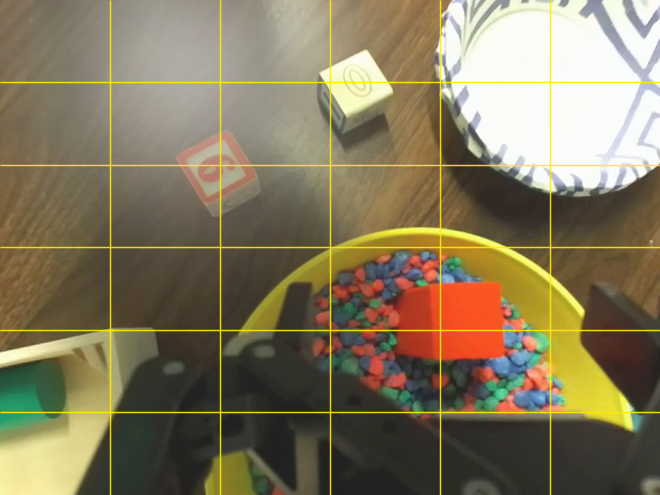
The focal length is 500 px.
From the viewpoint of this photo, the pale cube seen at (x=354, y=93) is 27.0 centimetres away.
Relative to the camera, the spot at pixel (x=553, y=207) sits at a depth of 29.9 centimetres.
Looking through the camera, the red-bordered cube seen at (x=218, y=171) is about 25.6 centimetres away.
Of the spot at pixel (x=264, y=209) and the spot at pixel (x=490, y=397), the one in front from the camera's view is the spot at pixel (x=490, y=397).
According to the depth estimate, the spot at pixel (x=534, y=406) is 22.6 centimetres from the camera.
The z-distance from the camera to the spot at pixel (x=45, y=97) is 28.8 centimetres.
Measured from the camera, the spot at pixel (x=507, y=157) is 25.6 centimetres away.
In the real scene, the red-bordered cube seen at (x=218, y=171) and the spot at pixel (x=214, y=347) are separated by 9.3 centimetres, point to point.
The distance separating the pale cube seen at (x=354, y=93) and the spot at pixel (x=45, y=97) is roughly 17.2 centimetres.
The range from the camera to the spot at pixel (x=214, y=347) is 27.3 centimetres.
